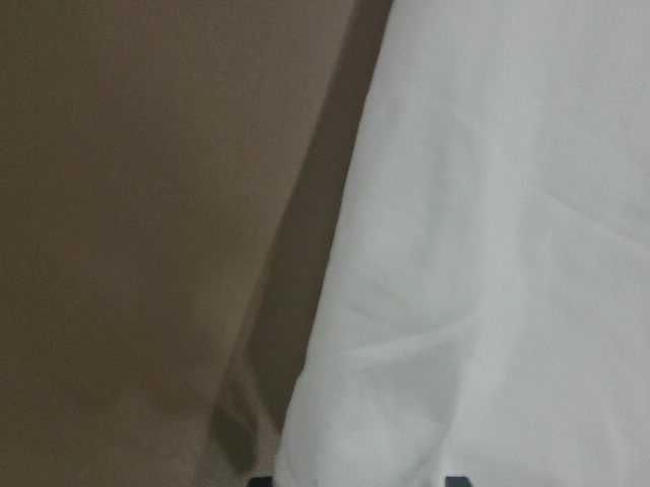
[request] Tell me the distance from the camera to the point at (460, 401).
(A) 16.1 centimeters
(B) 34.7 centimeters
[reply] (A)
[request] How far from the camera would you say the point at (70, 252) is?
(A) 13.5 centimeters
(B) 6.4 centimeters
[reply] (A)
[request] Estimate the camera's range to the point at (573, 279).
(A) 32.9 centimeters
(B) 17.8 centimeters
[reply] (B)
[request] How much is the distance from the point at (460, 401) to the point at (178, 148)?
(A) 18.8 centimeters
(B) 28.8 centimeters
(C) 12.3 centimeters
(D) 8.1 centimeters
[reply] (C)
